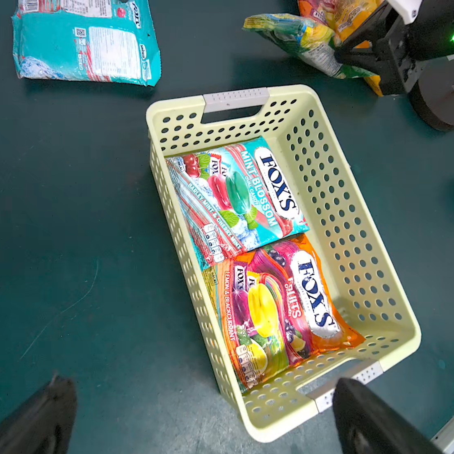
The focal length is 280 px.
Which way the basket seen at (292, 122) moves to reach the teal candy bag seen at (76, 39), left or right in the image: left.
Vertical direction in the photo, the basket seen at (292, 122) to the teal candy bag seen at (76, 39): up.
